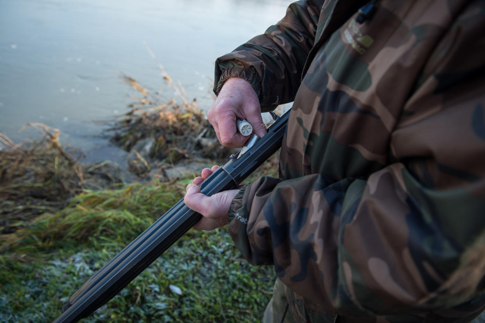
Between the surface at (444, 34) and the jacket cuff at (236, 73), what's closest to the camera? The surface at (444, 34) is in front.
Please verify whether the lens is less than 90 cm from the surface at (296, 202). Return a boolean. true
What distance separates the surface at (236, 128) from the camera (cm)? Around 68.2 cm.
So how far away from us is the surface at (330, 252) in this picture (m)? Roughly 0.435 m from the viewpoint.
